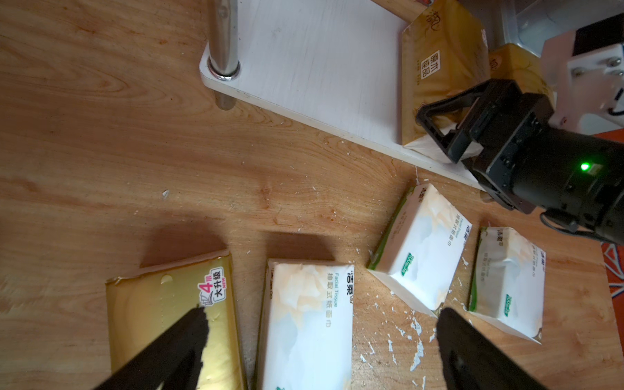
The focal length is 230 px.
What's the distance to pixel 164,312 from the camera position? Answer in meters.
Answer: 0.174 meters
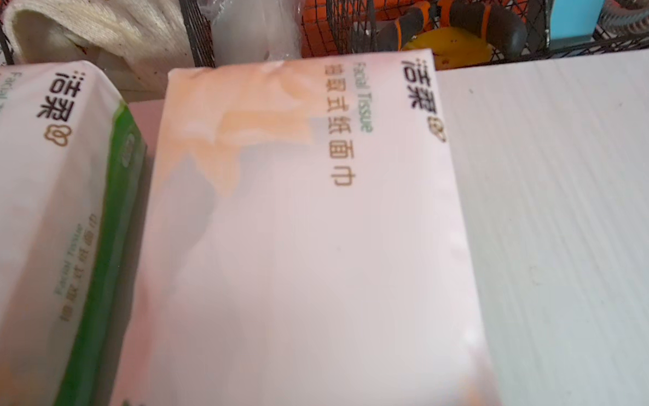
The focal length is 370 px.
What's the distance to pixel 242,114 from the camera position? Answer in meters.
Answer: 0.092 meters
